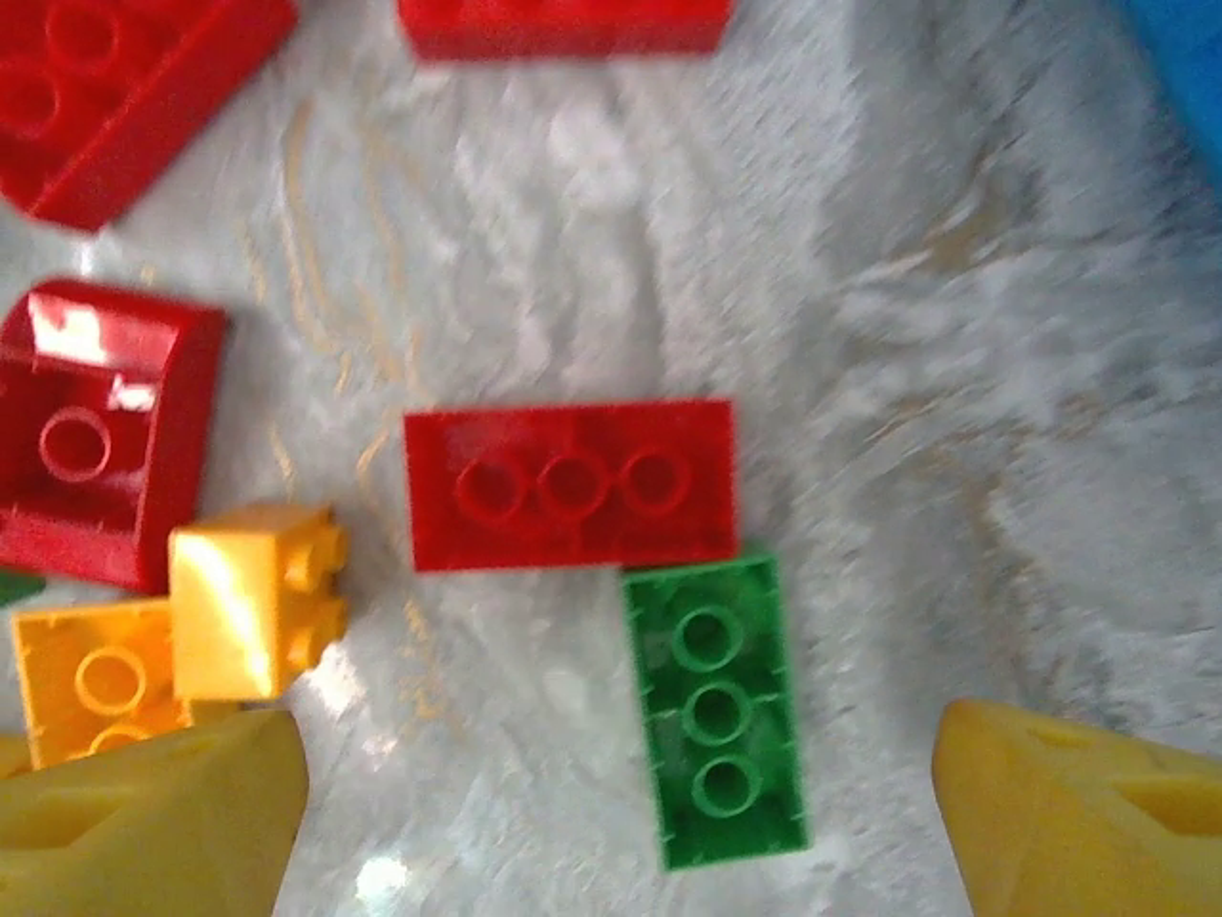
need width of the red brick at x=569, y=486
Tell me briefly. Measured across, the red brick at x=569, y=486 comes to 3.2 cm.
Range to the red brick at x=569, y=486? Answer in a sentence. The depth at the red brick at x=569, y=486 is 14.9 cm.
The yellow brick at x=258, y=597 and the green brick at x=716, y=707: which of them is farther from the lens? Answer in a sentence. From the camera's viewpoint, the farther of the yellow brick at x=258, y=597 and the green brick at x=716, y=707 is the green brick.
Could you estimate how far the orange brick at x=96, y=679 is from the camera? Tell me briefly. The orange brick at x=96, y=679 sits 14.7 cm from the camera.
